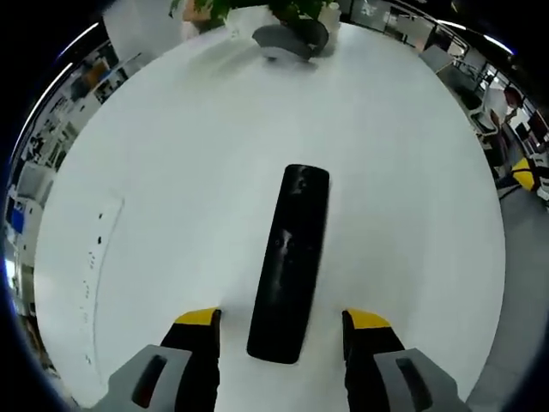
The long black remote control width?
around 38 millimetres
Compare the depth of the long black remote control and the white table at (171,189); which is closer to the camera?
the long black remote control
